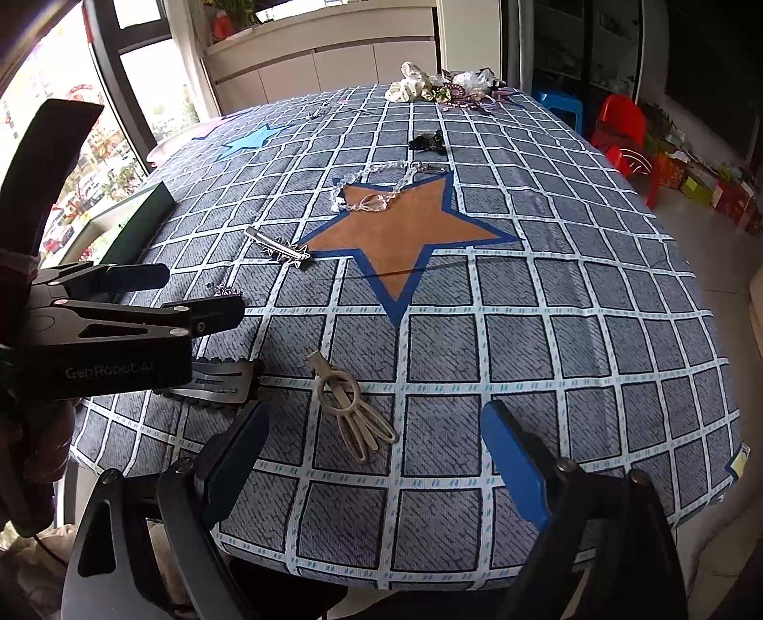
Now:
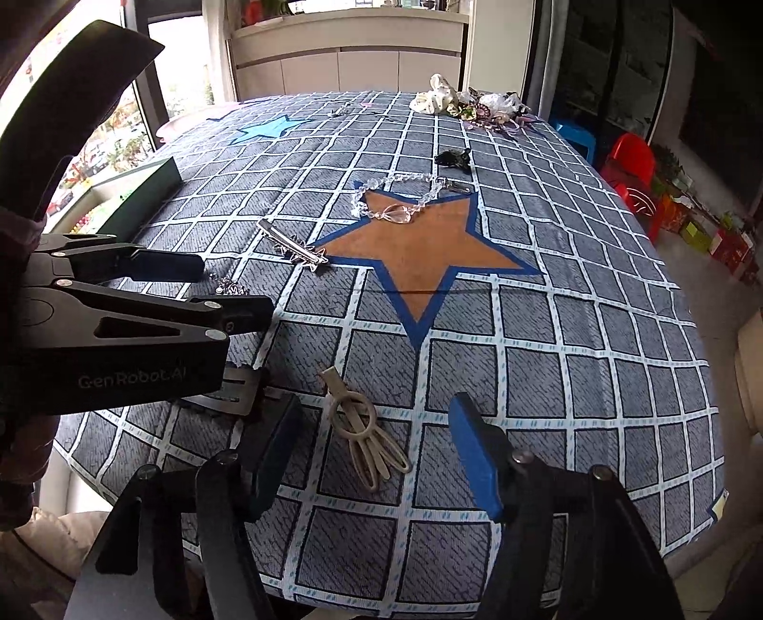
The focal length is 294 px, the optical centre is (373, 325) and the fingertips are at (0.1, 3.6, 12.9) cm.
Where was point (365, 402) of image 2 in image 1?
[349, 380]
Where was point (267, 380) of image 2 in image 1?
[261, 370]
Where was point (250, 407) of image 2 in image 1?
[246, 396]
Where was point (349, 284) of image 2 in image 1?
[331, 274]
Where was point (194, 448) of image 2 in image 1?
[204, 439]
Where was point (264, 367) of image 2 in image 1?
[259, 359]
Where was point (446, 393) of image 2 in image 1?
[427, 365]
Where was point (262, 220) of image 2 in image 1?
[250, 227]
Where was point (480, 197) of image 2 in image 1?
[455, 175]
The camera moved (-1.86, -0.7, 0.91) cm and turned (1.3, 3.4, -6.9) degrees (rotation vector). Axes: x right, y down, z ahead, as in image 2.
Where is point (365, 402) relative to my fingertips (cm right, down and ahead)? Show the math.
Same point in image 1: (349, 380)
Lens distortion: small
Without the rotation = (349, 380) rotated by (-1.3, -3.4, 6.9) degrees = (324, 383)
Parallax in x = 324 - 365 = -41 px
Pixels from centre = 324 - 373 = -49 px
Depth = (focal length × move right - pixels from centre × move ahead) / parallax = (294 × (-1.86) - (-49) × 0.91) / (-41) = (-546.84 - (-44.59)) / (-41) = -502.25 / (-41) = 12.2 cm
Right of the camera = (x - centre x) × depth / focal length = (365 - 373) × 12.2 / 294 = -0.3 cm
Down from the camera = (y - centre y) × depth / focal length = (402 - 325) × 12.2 / 294 = 3.2 cm
From the fingertips = (right, down, depth) - fingertips = (-0.3, 3.2, 12.2) - (0.1, 3.6, 12.9) = (-0.4, -0.4, -0.7) cm
Would closing now pinch that exact spot? yes
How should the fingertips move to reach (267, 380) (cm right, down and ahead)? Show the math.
Same point in image 1: (261, 370)
Lens distortion: small
Without the rotation = (261, 370) rotated by (-1.3, -3.4, 6.9) degrees = (235, 363)
Parallax in x = 235 - 267 = -32 px
Pixels from centre = 235 - 373 = -138 px
Depth = (focal length × move right - pixels from centre × move ahead) / parallax = (294 × (-1.86) - (-138) × 0.91) / (-32) = (-546.84 - (-125.58)) / (-32) = -421.26 / (-32) = 13.2 cm
Right of the camera ≈ -5.1 cm
Down from the camera ≈ 2.6 cm
From the fingertips = (right, down, depth) - fingertips = (-5.1, 2.6, 13.2) - (0.1, 3.6, 12.9) = (-5.2, -1.0, 0.3) cm
Would closing now pinch that exact spot? no
